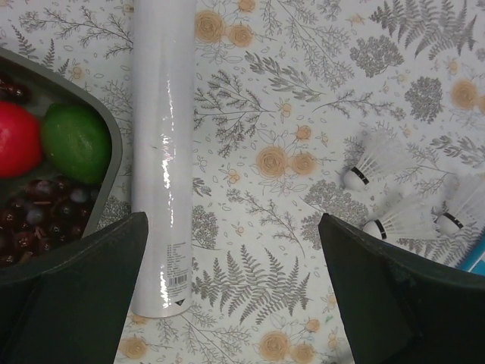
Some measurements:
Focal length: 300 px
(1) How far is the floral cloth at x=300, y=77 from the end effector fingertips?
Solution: 28.6 cm
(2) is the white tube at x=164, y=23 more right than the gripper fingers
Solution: no
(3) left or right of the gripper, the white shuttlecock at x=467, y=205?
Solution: right
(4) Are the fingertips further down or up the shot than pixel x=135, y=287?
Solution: up
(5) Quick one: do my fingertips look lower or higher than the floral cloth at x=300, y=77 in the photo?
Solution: lower
